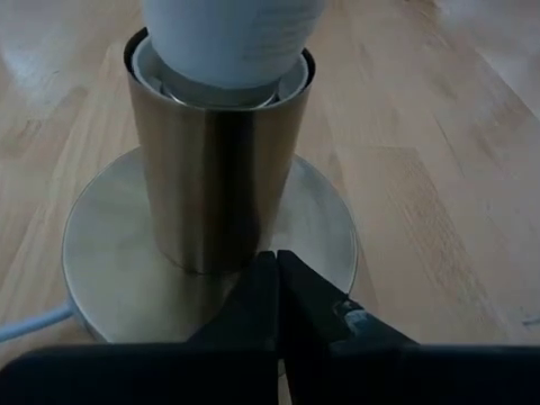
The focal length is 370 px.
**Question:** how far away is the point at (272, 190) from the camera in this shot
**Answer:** 10.9cm.

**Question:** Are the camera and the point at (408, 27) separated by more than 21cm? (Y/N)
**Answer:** Y.

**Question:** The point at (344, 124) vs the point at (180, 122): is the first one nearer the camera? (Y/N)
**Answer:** N.

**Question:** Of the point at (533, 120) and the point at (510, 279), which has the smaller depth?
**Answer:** The point at (510, 279).

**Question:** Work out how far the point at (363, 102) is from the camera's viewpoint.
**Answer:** 21.5cm.

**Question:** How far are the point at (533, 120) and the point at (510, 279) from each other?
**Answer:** 12.4cm.

